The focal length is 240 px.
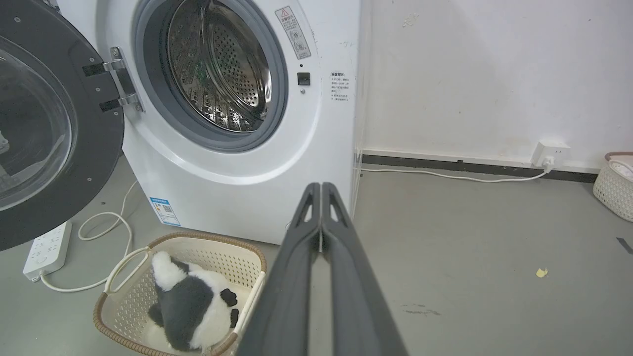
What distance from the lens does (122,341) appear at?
38.0 cm

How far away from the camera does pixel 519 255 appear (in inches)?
25.69

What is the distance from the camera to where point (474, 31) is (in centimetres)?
73.1

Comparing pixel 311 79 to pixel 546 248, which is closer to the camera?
pixel 311 79

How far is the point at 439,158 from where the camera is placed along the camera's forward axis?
3.194ft

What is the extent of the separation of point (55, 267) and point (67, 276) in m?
0.06

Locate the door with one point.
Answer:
[35,134]

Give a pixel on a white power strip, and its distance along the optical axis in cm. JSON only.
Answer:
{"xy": [46, 249], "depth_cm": 70.7}

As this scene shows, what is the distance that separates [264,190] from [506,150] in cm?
91.8

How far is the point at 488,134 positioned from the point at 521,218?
31.8 centimetres

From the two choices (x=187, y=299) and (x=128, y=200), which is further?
(x=128, y=200)

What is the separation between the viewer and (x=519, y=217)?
2.529 feet

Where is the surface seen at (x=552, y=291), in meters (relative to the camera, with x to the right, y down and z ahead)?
(0.579, 0.285, 0.560)

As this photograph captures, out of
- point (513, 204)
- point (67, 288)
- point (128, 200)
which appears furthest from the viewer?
point (128, 200)

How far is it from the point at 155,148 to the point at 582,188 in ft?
4.70

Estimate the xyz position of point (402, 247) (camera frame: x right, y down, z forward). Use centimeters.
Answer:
(25.3, 21.2, 70.3)

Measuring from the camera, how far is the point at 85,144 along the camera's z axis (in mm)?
474

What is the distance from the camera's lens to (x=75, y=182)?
482 millimetres

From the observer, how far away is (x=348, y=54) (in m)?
0.37
